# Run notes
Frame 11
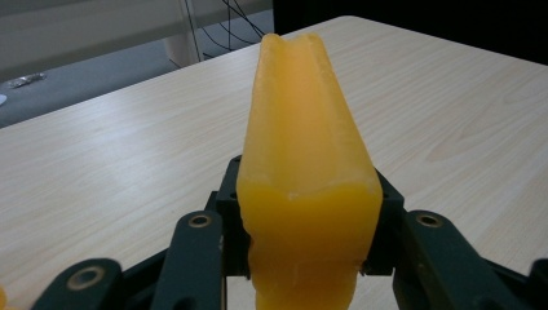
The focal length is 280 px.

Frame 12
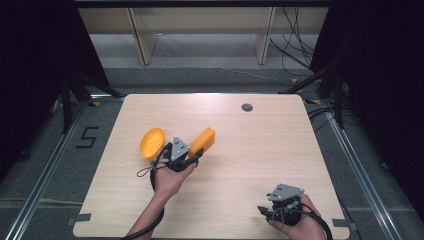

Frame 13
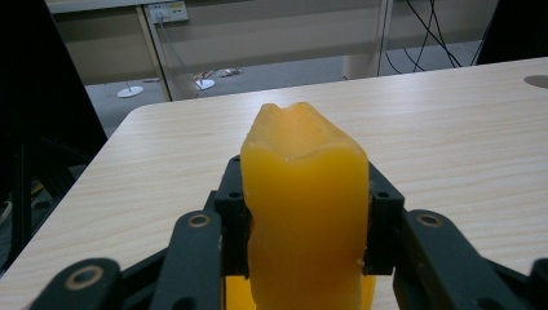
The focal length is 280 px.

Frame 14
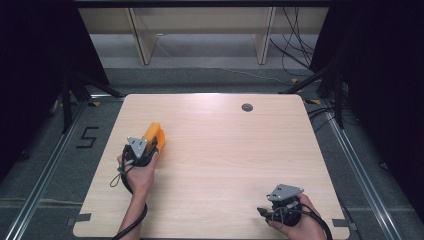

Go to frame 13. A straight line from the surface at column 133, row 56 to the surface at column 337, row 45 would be 114.5cm long.
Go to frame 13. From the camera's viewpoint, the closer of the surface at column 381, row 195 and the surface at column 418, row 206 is the surface at column 381, row 195.
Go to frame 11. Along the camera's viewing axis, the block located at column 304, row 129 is 7.7cm out.
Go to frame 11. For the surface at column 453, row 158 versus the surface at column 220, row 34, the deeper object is the surface at column 220, row 34.
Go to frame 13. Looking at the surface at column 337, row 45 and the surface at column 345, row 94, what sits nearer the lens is the surface at column 345, row 94.
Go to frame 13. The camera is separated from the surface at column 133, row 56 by 156.2cm.
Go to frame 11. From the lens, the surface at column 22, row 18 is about 117.3cm away.
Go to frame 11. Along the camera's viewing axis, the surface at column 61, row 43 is 128.3cm out.
